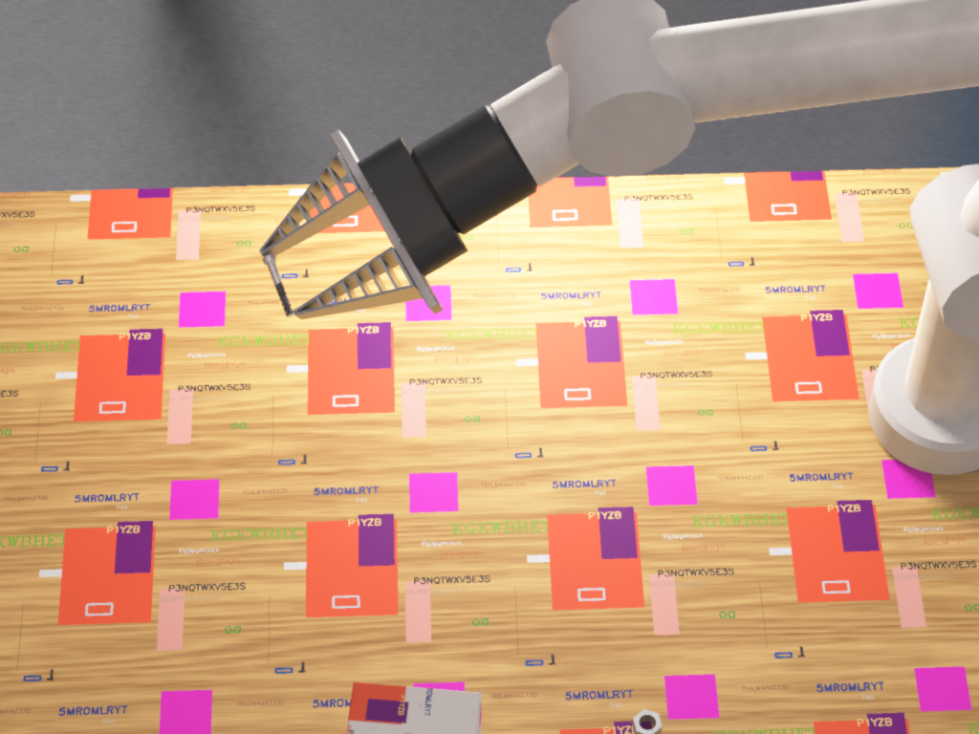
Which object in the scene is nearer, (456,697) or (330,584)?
(456,697)

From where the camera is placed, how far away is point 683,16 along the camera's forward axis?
3.12m

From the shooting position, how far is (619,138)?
139.5 centimetres

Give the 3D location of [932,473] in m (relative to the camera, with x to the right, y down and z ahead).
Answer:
(0.292, 0.070, 1.623)

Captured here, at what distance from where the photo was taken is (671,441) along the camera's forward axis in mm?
1642

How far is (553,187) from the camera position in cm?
177.1

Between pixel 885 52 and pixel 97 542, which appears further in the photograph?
pixel 97 542

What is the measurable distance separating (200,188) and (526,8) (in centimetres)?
141.6

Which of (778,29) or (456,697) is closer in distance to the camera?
(456,697)

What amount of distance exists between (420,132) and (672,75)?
1.63 meters

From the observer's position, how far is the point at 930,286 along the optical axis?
1534mm

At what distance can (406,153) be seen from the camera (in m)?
1.41

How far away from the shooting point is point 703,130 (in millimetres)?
3004

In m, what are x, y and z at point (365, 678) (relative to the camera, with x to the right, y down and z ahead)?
(-0.077, 0.194, 1.537)

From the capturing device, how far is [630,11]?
4.601 ft

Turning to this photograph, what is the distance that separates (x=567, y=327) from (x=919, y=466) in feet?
0.85

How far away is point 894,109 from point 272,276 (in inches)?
68.22
